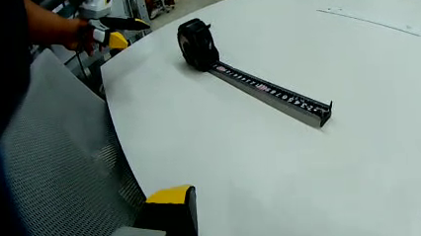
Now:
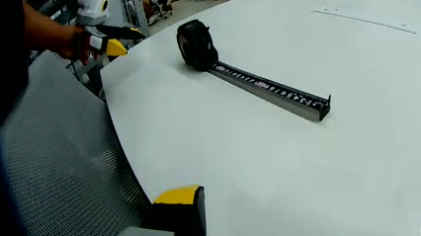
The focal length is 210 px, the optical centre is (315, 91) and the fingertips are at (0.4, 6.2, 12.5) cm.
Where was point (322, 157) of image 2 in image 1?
[322, 164]
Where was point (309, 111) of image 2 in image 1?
[310, 116]
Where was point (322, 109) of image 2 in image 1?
[323, 115]
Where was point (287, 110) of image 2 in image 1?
[287, 114]
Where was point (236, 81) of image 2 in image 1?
[237, 83]
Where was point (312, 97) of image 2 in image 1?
[314, 102]
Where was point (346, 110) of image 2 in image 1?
[348, 114]
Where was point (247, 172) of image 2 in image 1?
[246, 177]
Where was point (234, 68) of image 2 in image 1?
[235, 69]
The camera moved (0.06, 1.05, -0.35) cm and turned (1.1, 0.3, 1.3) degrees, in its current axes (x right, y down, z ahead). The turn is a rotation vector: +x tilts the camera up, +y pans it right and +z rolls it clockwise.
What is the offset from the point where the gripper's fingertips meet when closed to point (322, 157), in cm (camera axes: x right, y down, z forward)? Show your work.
Match in image 1: (322, 164)
Lens distortion: too large to triangulate
Depth ≈ 20.5 cm
Right of the camera ≈ 0.8 cm
Down from the camera ≈ 6.7 cm
From the fingertips = (right, down, depth) - fingertips = (0.8, 6.7, 20.5) - (0.4, 6.2, 12.5) = (0.4, 0.5, 8.0) cm
Would closing now pinch that exact spot? no
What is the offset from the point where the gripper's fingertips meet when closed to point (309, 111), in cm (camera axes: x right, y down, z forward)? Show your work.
Match in image 1: (310, 116)
Lens distortion: small
Without the rotation = (310, 116) rotated by (-1.1, -0.3, -1.3) degrees = (310, 120)
Parallax in y = 120 - 111 = 9 px, too small to triangulate
Depth ≈ 24.6 cm
Right of the camera = (x - centre x) × depth / focal length = (309 - 315) × 24.6 / 210 = -0.7 cm
Down from the camera = (y - centre y) × depth / focal length = (111 - 91) × 24.6 / 210 = 2.3 cm
From the fingertips = (right, down, depth) - fingertips = (-0.7, 2.3, 24.6) - (0.4, 6.2, 12.5) = (-1.1, -3.9, 12.1) cm
Would closing now pinch that exact spot? no
